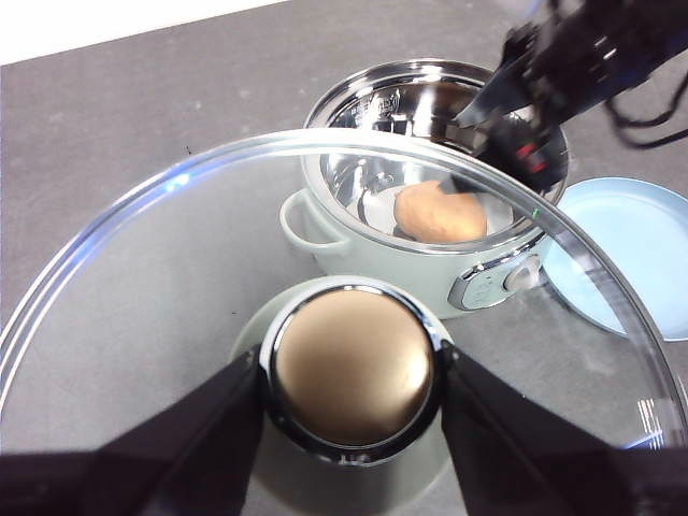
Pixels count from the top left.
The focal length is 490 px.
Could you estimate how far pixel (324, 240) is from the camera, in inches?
Depth: 16.4 inches.
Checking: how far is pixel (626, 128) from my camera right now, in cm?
Roughly 62.6 centimeters.
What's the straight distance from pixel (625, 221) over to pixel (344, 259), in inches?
~13.0 inches
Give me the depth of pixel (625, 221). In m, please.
It's roughly 0.539 meters from the lens.
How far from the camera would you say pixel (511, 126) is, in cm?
Around 36.9 centimeters.
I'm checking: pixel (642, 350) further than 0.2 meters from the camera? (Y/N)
N
